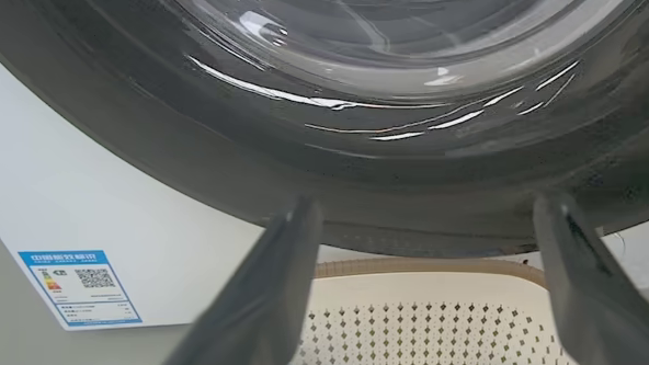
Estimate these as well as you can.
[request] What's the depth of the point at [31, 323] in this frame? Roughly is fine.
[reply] about 59 centimetres
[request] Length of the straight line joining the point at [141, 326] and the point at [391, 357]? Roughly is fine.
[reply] about 23 centimetres
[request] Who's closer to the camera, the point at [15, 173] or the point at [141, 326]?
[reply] the point at [15, 173]
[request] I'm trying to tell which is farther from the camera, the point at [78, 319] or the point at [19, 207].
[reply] the point at [78, 319]
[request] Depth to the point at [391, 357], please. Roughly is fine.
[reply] about 49 centimetres
